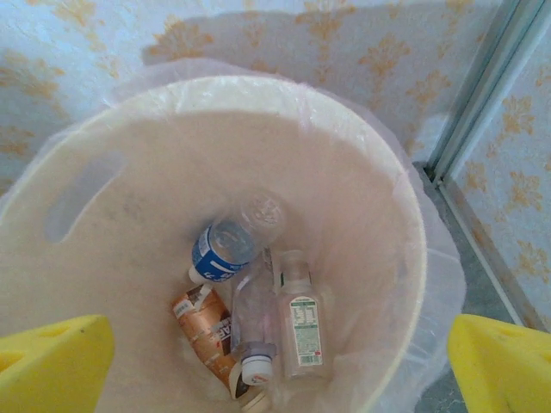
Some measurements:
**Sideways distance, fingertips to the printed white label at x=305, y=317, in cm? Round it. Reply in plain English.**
To line the gripper up with the printed white label at x=305, y=317, it needs to move 3cm right.

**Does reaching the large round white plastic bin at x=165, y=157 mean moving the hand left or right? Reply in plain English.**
In the photo, the large round white plastic bin at x=165, y=157 is found to the left of the gripper.

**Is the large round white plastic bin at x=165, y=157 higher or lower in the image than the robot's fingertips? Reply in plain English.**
The large round white plastic bin at x=165, y=157 is higher in the image.

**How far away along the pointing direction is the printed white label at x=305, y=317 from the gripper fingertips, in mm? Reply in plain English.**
Looking down the gripper's axis, the fingertips are behind the printed white label at x=305, y=317 by 229mm.

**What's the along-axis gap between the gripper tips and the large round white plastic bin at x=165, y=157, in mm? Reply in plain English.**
Moving straight along its axis, the tool tip reaches the level of the large round white plastic bin at x=165, y=157 after 229mm.

